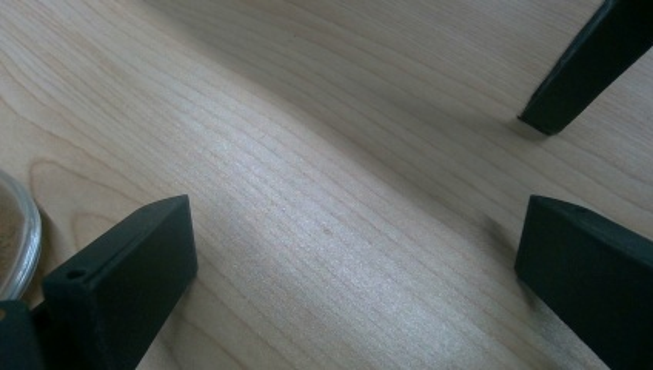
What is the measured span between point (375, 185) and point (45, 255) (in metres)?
0.10

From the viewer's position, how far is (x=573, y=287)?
0.225 feet

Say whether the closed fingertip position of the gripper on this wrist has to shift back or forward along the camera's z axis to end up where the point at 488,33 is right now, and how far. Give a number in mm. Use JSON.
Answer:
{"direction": "forward", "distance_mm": 25}

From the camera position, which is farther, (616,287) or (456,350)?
(456,350)

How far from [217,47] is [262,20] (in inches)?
0.90

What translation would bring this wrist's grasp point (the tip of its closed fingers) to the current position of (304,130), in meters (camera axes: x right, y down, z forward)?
(-0.016, -0.025, 0.003)

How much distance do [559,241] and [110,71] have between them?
0.16 m

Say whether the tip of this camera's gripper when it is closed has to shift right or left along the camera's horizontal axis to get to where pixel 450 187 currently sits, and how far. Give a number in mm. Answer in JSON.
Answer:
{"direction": "right", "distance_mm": 30}

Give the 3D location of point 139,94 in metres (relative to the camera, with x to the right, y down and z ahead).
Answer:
(-0.069, -0.033, 0.123)

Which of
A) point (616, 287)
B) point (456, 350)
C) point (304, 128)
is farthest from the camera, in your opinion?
point (304, 128)

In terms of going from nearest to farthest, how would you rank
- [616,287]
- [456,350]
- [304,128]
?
[616,287], [456,350], [304,128]

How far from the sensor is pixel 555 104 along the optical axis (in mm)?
102

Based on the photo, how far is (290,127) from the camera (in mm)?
116

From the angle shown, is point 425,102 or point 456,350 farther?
point 425,102

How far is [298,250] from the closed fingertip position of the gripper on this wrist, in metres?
0.03

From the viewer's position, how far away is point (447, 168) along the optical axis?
108 mm

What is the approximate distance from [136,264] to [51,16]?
5.77 inches

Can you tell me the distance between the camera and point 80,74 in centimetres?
12.8

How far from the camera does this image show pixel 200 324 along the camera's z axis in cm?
8.8

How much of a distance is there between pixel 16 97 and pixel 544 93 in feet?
0.60

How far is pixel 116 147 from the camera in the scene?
113mm

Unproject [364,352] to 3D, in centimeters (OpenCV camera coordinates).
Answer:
(1.0, 4.2, 8.4)

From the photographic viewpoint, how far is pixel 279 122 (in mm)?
117

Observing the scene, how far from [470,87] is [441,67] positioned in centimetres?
1.4

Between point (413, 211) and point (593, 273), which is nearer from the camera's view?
point (593, 273)

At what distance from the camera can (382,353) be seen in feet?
0.28

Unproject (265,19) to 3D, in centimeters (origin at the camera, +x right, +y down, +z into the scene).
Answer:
(-2.6, -7.0, 14.2)
